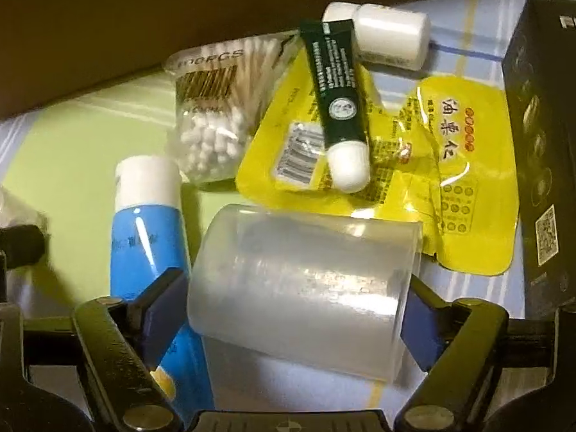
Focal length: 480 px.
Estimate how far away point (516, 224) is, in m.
0.17
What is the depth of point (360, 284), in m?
0.12
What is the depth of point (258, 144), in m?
0.17
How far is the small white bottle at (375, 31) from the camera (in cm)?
21.5
